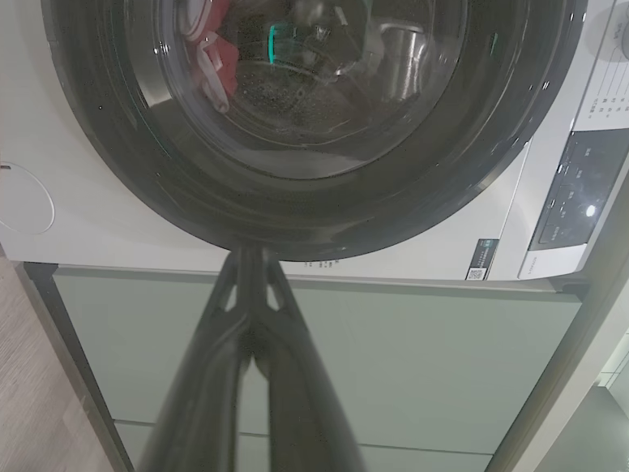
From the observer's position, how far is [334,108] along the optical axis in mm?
488

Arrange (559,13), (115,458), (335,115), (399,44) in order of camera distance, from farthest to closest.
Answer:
(115,458) → (335,115) → (399,44) → (559,13)

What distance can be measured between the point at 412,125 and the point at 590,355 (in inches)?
18.67

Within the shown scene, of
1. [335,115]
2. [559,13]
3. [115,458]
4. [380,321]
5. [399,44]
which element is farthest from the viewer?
[115,458]

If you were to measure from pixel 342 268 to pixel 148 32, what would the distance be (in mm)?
374

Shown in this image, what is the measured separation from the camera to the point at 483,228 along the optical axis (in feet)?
1.728

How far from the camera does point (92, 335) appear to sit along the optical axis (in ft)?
2.215

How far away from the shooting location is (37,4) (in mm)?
383

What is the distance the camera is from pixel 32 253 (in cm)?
56.5

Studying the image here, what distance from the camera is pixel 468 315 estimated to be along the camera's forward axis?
62.1 centimetres

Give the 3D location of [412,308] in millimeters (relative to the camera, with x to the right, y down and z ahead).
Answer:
(146, 109, 617)

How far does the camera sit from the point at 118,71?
1.273ft

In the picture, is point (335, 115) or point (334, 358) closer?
point (335, 115)

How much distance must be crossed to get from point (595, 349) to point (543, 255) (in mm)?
201

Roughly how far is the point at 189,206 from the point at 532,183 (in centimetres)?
40.6

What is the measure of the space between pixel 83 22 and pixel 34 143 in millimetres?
193

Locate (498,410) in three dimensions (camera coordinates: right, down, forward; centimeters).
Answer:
(32.6, 31.3, 74.3)

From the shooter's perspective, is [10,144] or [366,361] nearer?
[10,144]

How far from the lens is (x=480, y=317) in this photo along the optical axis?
0.624 meters

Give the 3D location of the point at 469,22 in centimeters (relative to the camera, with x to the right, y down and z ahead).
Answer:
(14.4, -20.0, 38.6)

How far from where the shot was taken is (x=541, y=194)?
1.659 ft

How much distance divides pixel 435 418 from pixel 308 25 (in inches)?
27.42
